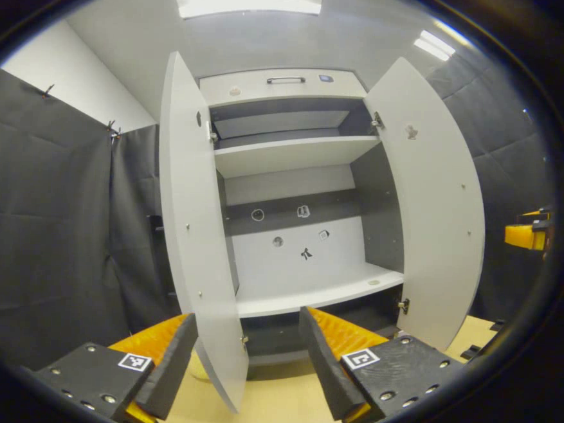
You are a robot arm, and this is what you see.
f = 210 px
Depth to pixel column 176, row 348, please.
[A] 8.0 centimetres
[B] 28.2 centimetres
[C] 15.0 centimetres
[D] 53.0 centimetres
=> [A] 8.0 centimetres
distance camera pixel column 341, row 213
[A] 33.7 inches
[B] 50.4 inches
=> [A] 33.7 inches
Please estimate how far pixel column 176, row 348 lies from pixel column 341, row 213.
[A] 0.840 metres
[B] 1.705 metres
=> [A] 0.840 metres
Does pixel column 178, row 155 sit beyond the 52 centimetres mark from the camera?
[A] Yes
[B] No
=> [B] No
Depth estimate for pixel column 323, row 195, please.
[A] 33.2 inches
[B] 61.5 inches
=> [A] 33.2 inches
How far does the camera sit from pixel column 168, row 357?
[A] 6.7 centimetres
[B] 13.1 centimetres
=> [A] 6.7 centimetres
